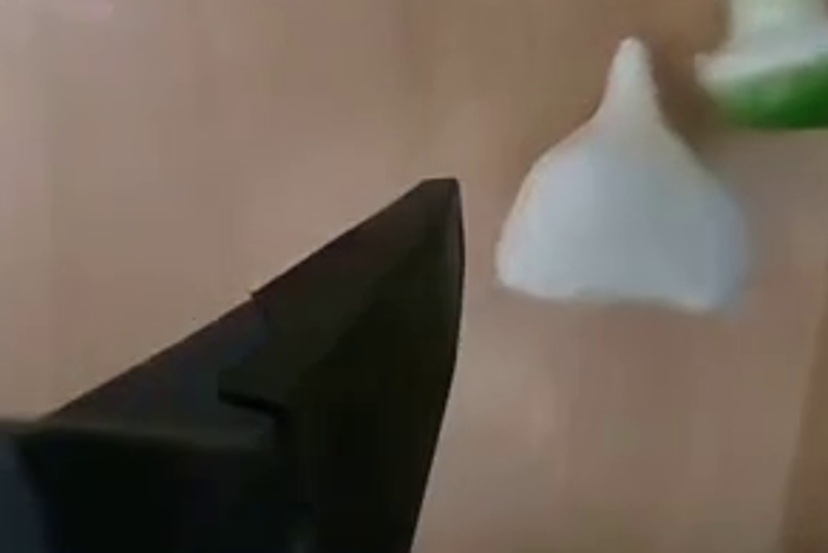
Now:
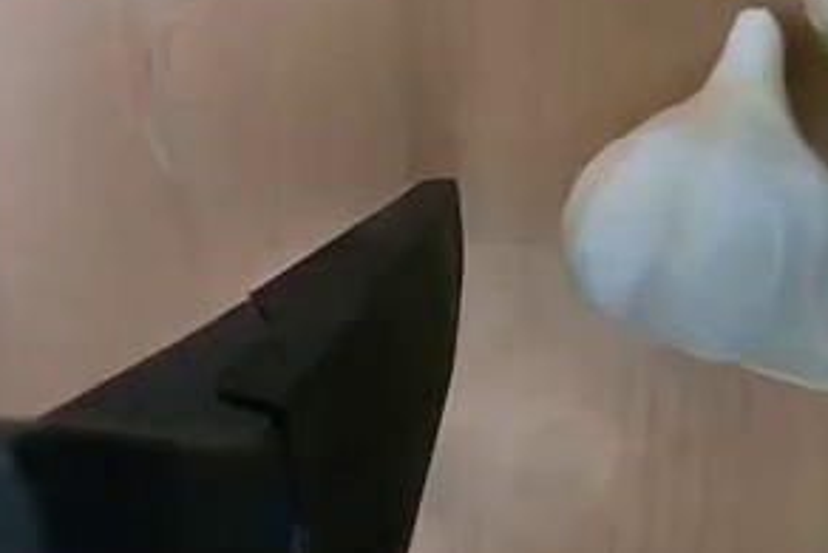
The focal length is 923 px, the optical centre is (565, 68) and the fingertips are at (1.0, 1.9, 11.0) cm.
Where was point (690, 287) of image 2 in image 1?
[598, 263]
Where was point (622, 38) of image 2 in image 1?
[564, 81]
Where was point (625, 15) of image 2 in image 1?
[567, 64]
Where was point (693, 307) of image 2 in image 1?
[596, 266]
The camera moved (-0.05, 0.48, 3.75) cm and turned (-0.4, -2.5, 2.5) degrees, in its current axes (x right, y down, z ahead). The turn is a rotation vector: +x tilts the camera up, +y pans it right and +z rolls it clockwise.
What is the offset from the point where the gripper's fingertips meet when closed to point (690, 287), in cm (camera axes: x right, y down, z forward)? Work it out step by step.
Match in image 1: (598, 263)
Lens distortion: small
Corrected for the turn = (598, 263) rotated by (0.4, 2.5, -2.5) degrees = (647, 254)
Parallax in x = 647 - 690 = -43 px
Pixels from centre = 647 - 565 = 82 px
Depth = (focal length · move right - pixels from centre · move ahead) / parallax = (923 · (-0.05) - 82 · 3.75) / (-43) = (-46.15 - 307.5) / (-43) = -353.65 / (-43) = 8.2 cm
Right of the camera = (x - centre x) · depth / focal length = (690 - 565) · 8.2 / 923 = 1.1 cm
Down from the camera = (y - centre y) · depth / focal length = (287 - 68) · 8.2 / 923 = 1.9 cm
Offset = (right, down, depth) - fingertips = (1.1, 1.9, 8.2) - (1.0, 1.9, 11.0) = (0.1, 0.0, -2.8) cm
Between the fingers? maybe
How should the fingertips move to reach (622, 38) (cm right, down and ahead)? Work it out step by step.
Match in image 1: (564, 81)
Lens distortion: small
Corrected for the turn = (564, 81) rotated by (0.4, 2.5, -2.5) degrees = (605, 74)
Parallax in y = 74 - 38 = 36 px
Pixels from centre = 74 - 68 = 6 px
Depth = (focal length · move down - pixels from centre · move ahead) / parallax = (923 · 0.48 - 6 · 3.75) / 36 = (443.04 - 22.5) / 36 = 420.54 / 36 = 11.7 cm
Right of the camera = (x - centre x) · depth / focal length = (622 - 565) · 11.7 / 923 = 0.7 cm
Down from the camera = (y - centre y) · depth / focal length = (38 - 68) · 11.7 / 923 = -0.4 cm
Offset = (right, down, depth) - fingertips = (0.7, -0.4, 11.7) - (1.0, 1.9, 11.0) = (-0.3, -2.3, 0.7) cm
Between the fingers? no
